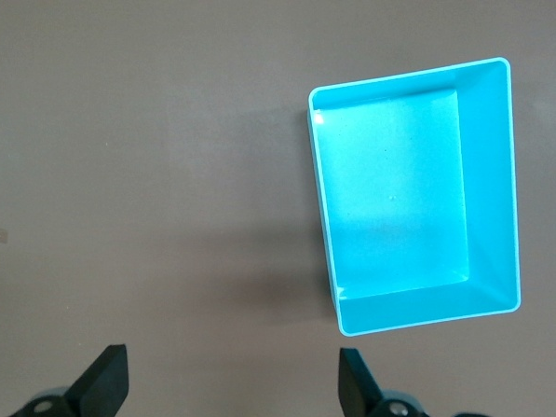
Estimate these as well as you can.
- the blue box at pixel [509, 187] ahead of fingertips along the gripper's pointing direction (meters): 0.293
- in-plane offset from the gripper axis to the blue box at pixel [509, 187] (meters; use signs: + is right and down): (0.328, -0.074)
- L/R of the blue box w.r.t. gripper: right
